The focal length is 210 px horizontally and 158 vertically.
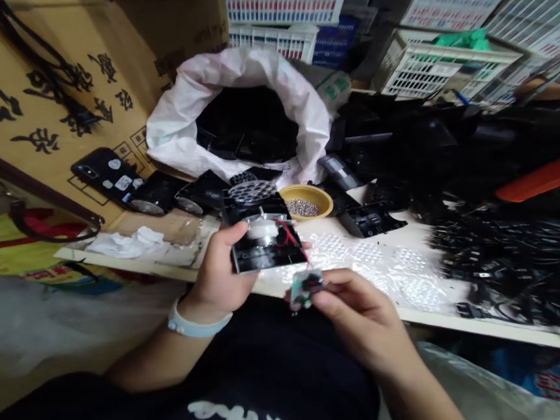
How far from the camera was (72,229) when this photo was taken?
0.418 meters

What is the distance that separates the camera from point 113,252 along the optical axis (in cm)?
30.9

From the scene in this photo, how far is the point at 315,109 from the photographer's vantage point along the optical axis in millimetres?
348

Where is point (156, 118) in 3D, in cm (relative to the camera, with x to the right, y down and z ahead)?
(-23.2, -22.8, 35.5)

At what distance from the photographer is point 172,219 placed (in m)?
0.374

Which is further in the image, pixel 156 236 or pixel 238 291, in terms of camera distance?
pixel 156 236

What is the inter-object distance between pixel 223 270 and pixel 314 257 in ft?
0.777

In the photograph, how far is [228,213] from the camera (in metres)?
0.199

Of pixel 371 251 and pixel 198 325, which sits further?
pixel 371 251

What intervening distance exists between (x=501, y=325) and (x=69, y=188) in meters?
0.688

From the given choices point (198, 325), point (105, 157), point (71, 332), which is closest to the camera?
point (198, 325)

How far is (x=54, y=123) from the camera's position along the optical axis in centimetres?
21.5

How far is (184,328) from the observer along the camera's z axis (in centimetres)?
18.2

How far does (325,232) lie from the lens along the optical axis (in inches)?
16.42

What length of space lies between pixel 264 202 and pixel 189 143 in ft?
0.887

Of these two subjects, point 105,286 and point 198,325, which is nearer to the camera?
point 198,325

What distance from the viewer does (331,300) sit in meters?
0.184

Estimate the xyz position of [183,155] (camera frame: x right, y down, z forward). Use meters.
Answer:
(-0.191, -0.141, 0.383)

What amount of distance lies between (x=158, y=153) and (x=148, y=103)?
125 millimetres

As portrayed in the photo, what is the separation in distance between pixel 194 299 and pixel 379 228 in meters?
0.371

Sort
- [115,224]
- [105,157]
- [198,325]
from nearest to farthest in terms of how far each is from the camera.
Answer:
[198,325] < [105,157] < [115,224]

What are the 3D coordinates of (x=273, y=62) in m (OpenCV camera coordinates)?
(-0.010, -0.290, 0.295)

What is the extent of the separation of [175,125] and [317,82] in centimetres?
37.7
